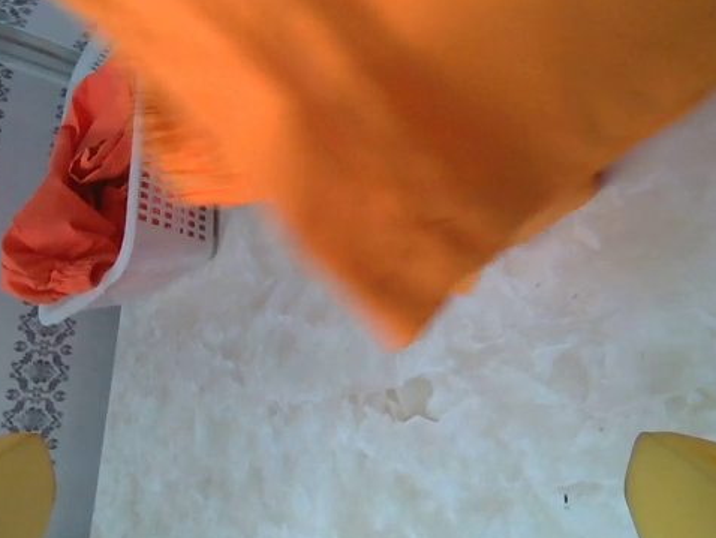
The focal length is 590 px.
- Work out how far the basket at (165, 234) is from pixel (551, 373). (in meters) Answer in a sentence.
- A string stretched from the basket at (165, 234) to pixel (551, 373) would measure 0.366 metres.
- Work out how far the basket at (165, 234) is from the camera's viewpoint. (in meters) Answer in a sentence.
- The basket at (165, 234) lies at roughly 0.531 metres from the camera.
- The orange shorts at (427, 69) or pixel (48, 475): which one is farther away from the camera? Answer in a sentence.
- Between pixel (48, 475) and the orange shorts at (427, 69), the one that lies farther from the camera is the orange shorts at (427, 69).
- What distance is pixel (559, 288) from the camera at in meters? Answer in a sentence.
- The range from the camera to pixel (559, 288) is 0.305 metres.
- From the camera, how far is pixel (345, 114) in meters? Answer in a sentence.
- The depth of pixel (345, 114) is 0.160 metres.
- Pixel (298, 201) and pixel (331, 304): which one is nearer to the camera? Answer in a sentence.
- Comparing pixel (298, 201) and pixel (331, 304), the smaller distance from the camera belongs to pixel (298, 201).
